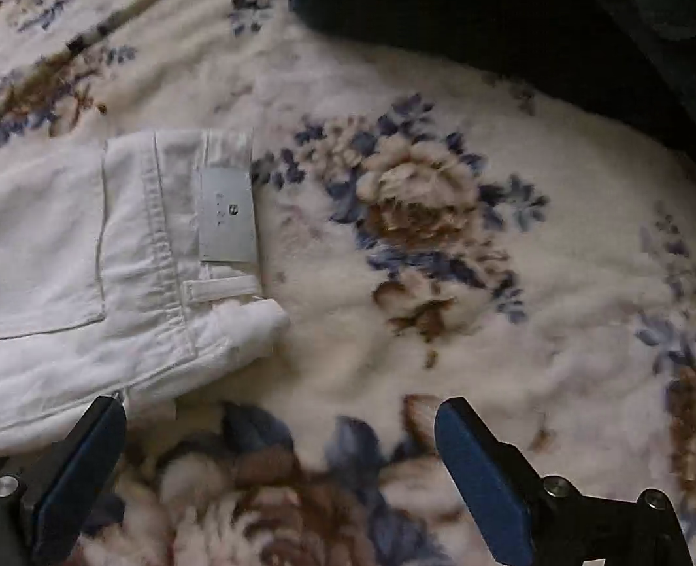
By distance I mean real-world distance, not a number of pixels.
Between pixel (392, 554) and pixel (153, 563), how far is it? Use a full sentence.

Pixel (153, 563) and pixel (392, 554) sit about 148 mm from each other.

Figure out the depth difference between pixel (525, 298) and the closer pixel (392, 554)
Use a full sentence.

The offset in depth of pixel (525, 298) relative to pixel (392, 554) is 79 mm.

What is the depth value of pixel (467, 554)? Use a full sentence.

Pixel (467, 554) has a depth from the camera of 222 mm.

Depth-wise, how much farther is pixel (384, 315) than pixel (153, 563)? Use a full sentence.

Along the optical axis, pixel (384, 315) is offset behind pixel (153, 563) by 88 mm.

What's the as-the-crow-flies distance from pixel (525, 298) to pixel (384, 315)? Use a full sentence.

In the real scene, pixel (525, 298) and pixel (384, 315) are separated by 119 mm, point to point.

